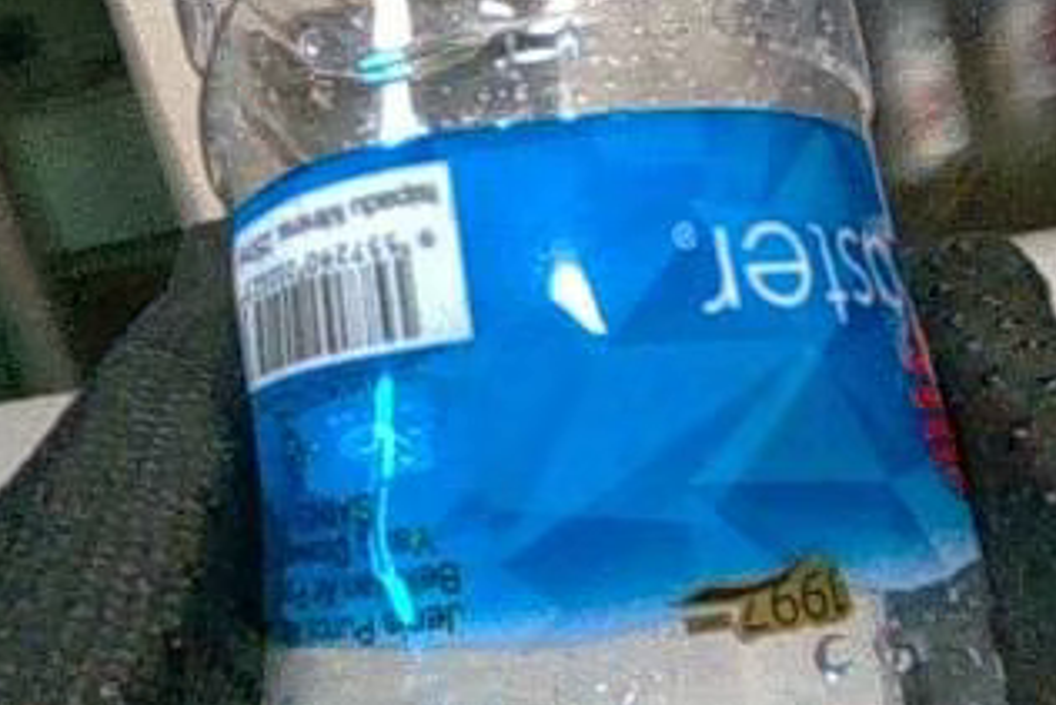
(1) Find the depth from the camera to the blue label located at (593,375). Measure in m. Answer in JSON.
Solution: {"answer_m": 0.068}
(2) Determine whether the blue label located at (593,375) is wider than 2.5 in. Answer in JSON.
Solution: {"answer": false}
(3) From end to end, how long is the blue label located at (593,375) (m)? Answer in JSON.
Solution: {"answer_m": 0.038}
